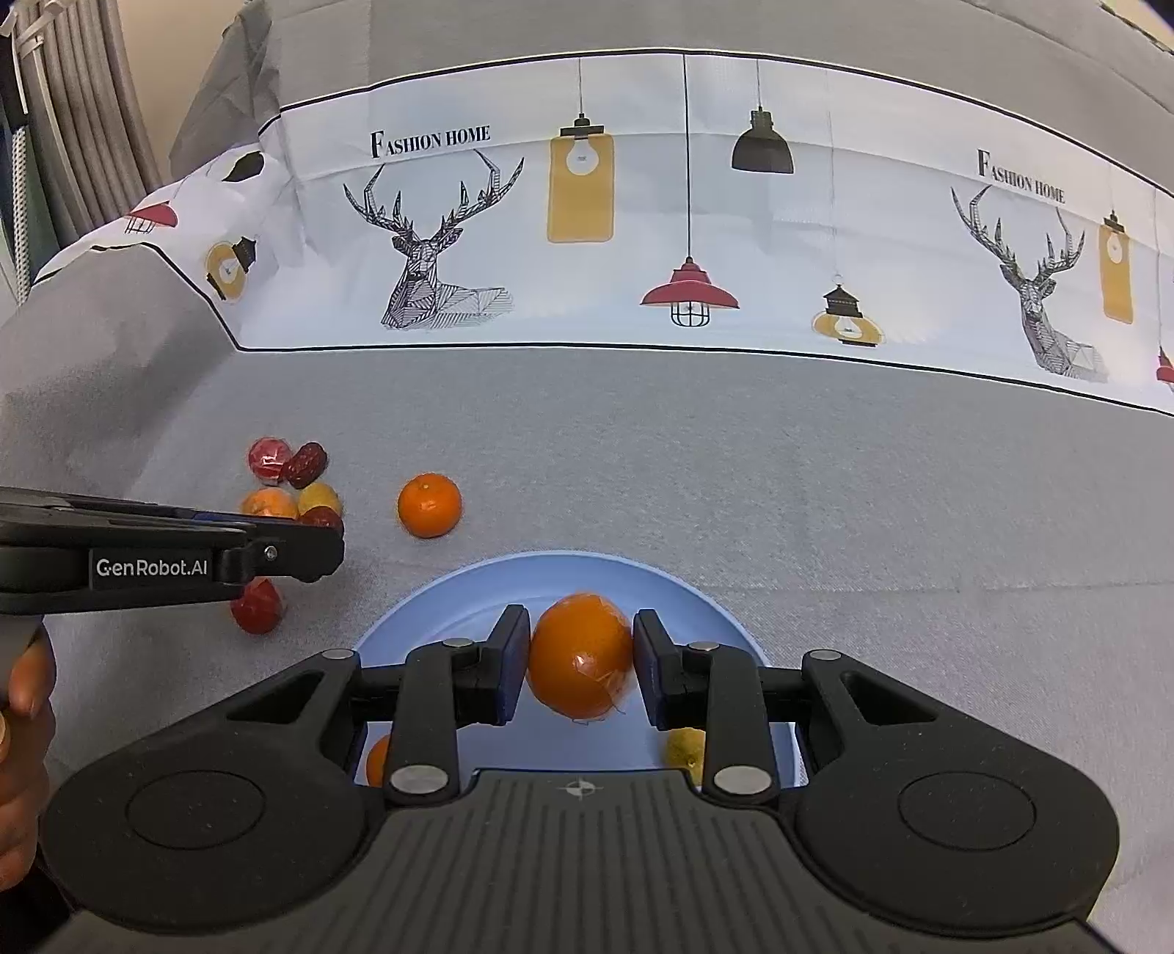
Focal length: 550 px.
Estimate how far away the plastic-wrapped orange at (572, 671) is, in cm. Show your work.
Real size ~ 3.3 cm
Edges: (556, 711), (604, 598)
Size in pixels = sqrt((604 - 556)**2 + (711 - 598)**2) = 123 px
Distance = focal length * real size / size in pixels = 550 * 3.3 / 123 = 14.8 cm
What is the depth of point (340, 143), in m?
0.451
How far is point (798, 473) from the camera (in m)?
0.317
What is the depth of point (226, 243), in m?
0.412
